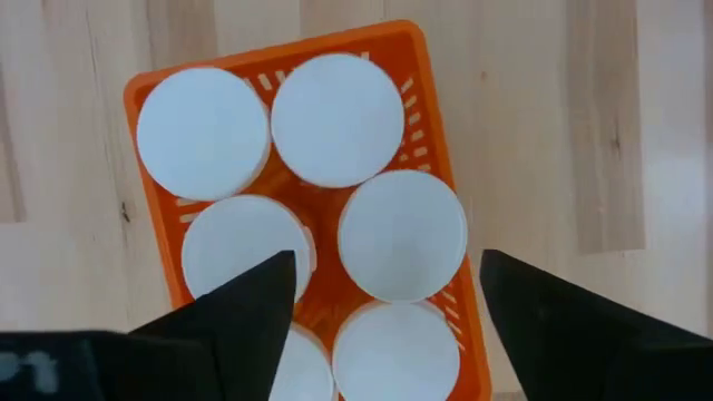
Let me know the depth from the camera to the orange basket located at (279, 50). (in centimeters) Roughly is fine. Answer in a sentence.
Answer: In this image, the depth of the orange basket located at (279, 50) is roughly 13 centimeters.
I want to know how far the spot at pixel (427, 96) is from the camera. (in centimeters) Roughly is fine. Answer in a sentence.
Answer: The camera is separated from the spot at pixel (427, 96) by 13 centimeters.
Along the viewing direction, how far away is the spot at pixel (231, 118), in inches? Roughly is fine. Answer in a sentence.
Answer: The spot at pixel (231, 118) appears at a camera distance of 5 inches.
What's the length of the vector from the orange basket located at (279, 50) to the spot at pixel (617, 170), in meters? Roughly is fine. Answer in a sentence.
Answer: A string stretched from the orange basket located at (279, 50) to the spot at pixel (617, 170) would measure 0.19 meters.
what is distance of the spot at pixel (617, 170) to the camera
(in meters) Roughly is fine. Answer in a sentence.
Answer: Relative to the camera, the spot at pixel (617, 170) sits at a depth of 0.19 meters.
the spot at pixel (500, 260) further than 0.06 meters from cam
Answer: yes
